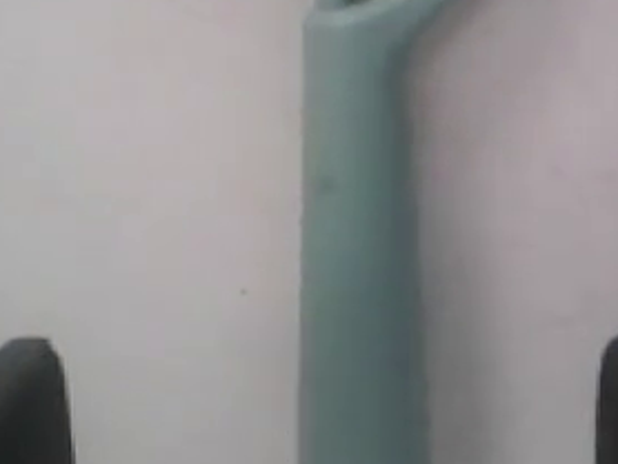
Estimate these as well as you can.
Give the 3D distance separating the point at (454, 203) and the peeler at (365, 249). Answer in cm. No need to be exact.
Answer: Measured in 3D, the distance from the point at (454, 203) to the peeler at (365, 249) is 2 cm.
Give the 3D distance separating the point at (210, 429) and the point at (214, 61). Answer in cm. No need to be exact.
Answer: Measured in 3D, the distance from the point at (210, 429) to the point at (214, 61) is 7 cm.
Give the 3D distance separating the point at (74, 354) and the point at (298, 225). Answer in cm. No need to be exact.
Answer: Measured in 3D, the distance from the point at (74, 354) to the point at (298, 225) is 5 cm.
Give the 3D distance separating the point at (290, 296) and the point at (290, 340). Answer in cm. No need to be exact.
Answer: Measured in 3D, the distance from the point at (290, 296) to the point at (290, 340) is 1 cm.
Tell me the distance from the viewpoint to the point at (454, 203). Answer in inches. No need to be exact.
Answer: Relative to the camera, the point at (454, 203) sits at a depth of 8 in.
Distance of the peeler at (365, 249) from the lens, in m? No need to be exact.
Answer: The camera sees the peeler at (365, 249) at a depth of 0.19 m.
